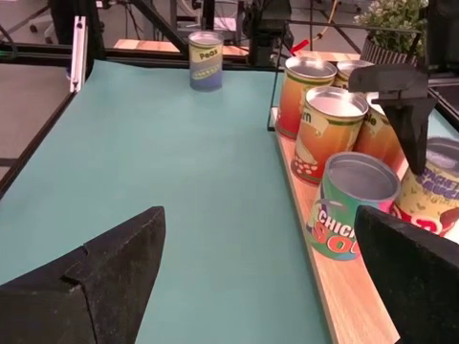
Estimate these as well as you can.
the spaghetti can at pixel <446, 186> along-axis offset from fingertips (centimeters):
14.1
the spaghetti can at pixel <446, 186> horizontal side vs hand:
right
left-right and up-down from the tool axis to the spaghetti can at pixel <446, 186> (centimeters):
right 16.0 / down 4.6
